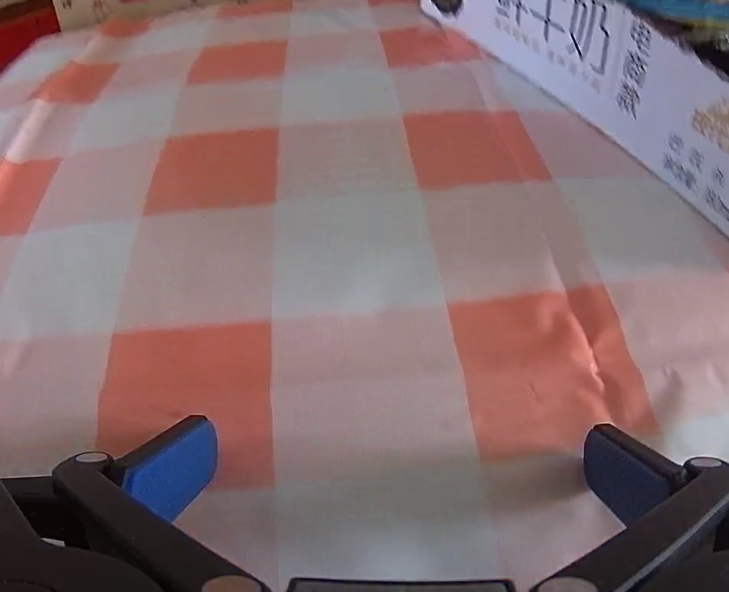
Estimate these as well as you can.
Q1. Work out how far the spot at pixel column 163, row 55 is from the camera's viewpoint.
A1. 32 cm

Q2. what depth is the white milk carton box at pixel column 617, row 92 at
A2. 22 cm

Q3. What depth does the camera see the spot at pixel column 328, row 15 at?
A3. 35 cm

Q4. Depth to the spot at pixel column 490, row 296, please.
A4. 18 cm

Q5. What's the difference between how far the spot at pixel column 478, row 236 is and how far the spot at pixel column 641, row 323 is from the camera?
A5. 3 cm

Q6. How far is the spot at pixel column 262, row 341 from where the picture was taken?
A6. 17 cm

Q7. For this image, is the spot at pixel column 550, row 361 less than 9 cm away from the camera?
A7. No

